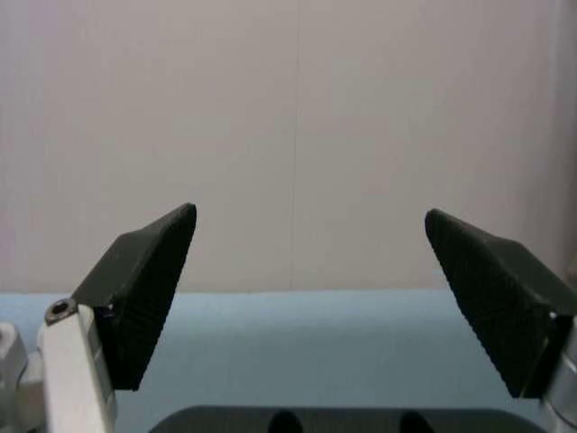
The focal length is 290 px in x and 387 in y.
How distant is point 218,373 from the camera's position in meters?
0.522

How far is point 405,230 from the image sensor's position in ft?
2.190

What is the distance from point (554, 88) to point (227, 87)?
72.9 cm

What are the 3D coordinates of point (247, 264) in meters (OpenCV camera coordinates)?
(-0.079, 0.072, 0.614)

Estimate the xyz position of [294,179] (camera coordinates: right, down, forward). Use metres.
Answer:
(0.019, -0.062, 0.609)

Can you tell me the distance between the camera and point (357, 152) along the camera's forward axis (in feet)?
1.966

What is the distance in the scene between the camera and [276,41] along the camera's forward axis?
591 mm

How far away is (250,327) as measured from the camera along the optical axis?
21.27 inches

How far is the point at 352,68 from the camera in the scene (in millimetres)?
592

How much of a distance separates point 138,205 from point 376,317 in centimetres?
50.1

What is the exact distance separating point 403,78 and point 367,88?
3.17 inches

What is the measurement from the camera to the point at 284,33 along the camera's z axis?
1.953ft

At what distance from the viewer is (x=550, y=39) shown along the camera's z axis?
64.3cm

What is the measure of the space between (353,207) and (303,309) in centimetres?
19.8

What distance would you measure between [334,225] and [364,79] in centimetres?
23.4

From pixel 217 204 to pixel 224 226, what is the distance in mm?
37

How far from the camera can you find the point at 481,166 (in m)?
0.658

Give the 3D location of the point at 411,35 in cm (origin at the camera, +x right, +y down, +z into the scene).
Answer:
(25.8, -28.0, 59.2)
